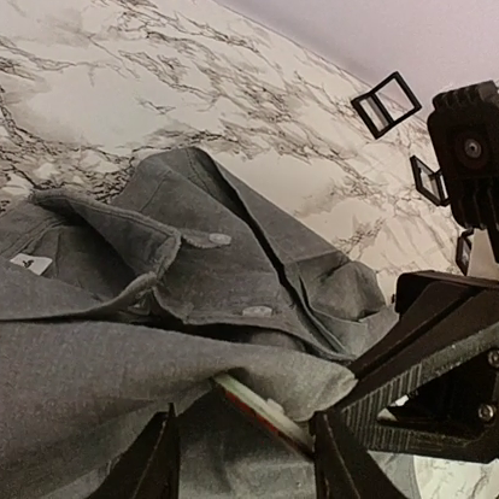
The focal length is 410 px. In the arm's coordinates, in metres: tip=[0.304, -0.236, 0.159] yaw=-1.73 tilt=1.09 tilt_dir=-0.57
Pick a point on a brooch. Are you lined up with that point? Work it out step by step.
Brooch: at (265, 415)
Going straight down, the gripper lands at: (82, 419)
Error right in the image ≈ 0.009 m
Error up in the image ≈ 0.003 m
Image right, in the arm's axes = (cos(yaw), sin(yaw)) = (cos(-1.73), sin(-1.73)) = (-0.159, -0.987)
Image up, in the arm's axes = (-sin(yaw), cos(yaw)) = (0.987, -0.159)
Move = error right * image right + error up * image up = 0.009 * (-0.159, -0.987) + 0.003 * (0.987, -0.159) = (0.002, -0.009) m
Goal = tip + move = (0.304, -0.236) + (0.002, -0.009) = (0.306, -0.245) m
Length of the move = sqrt(0.002^2 + (-0.009)^2) = 0.009 m
Lined up (within 0.02 m)? 0.009 < 0.02, so yes
